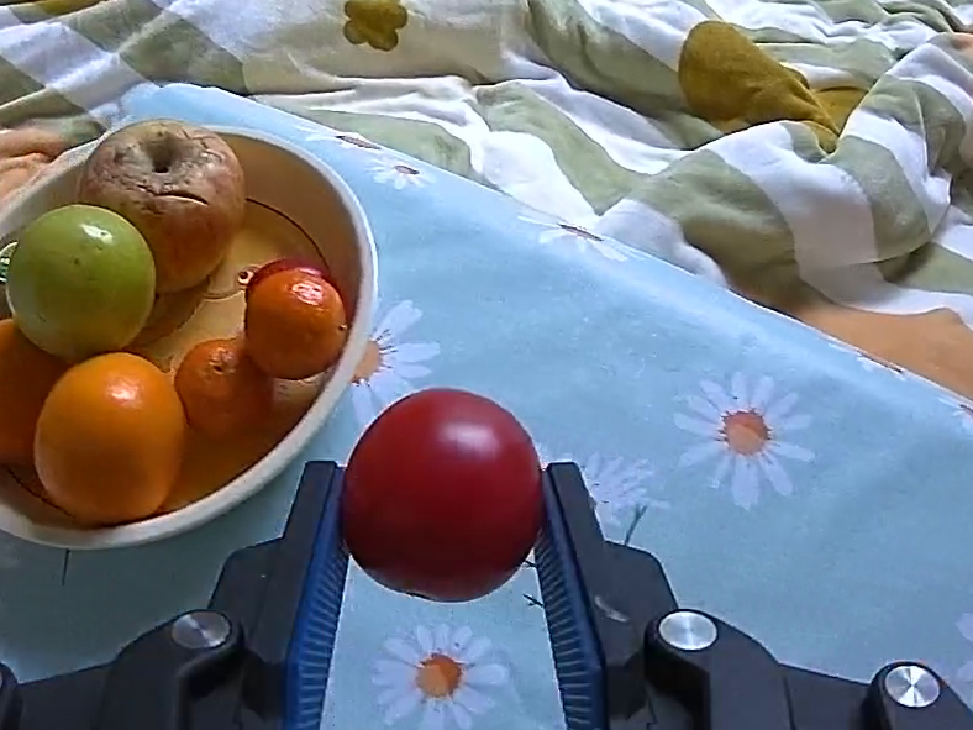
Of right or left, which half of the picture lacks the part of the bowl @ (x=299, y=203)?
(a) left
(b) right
b
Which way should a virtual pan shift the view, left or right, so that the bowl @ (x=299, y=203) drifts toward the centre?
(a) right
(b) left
b
